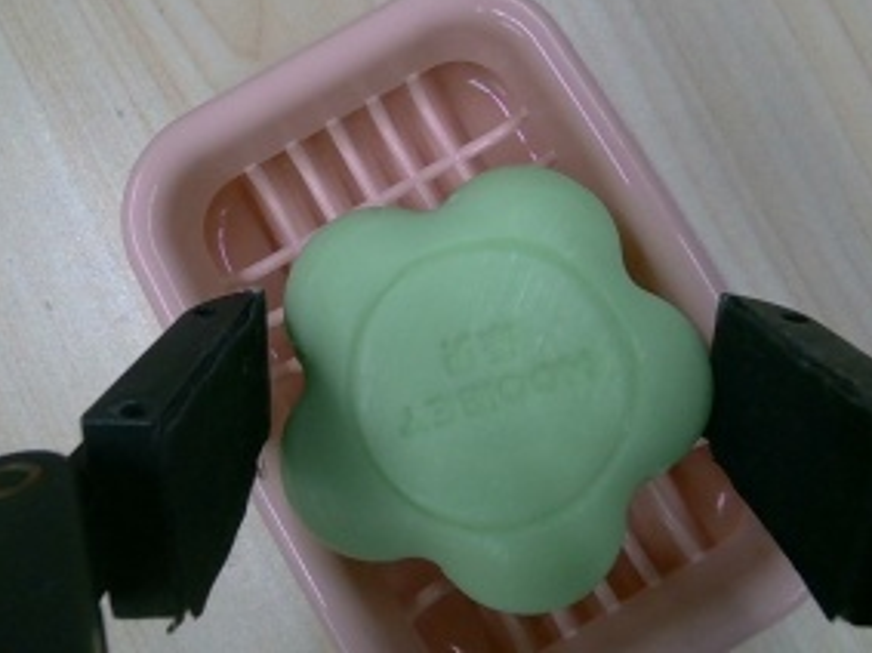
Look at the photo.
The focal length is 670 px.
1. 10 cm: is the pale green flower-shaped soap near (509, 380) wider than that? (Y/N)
N
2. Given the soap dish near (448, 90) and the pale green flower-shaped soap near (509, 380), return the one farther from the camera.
soap dish
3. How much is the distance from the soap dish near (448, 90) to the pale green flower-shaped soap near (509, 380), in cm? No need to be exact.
6
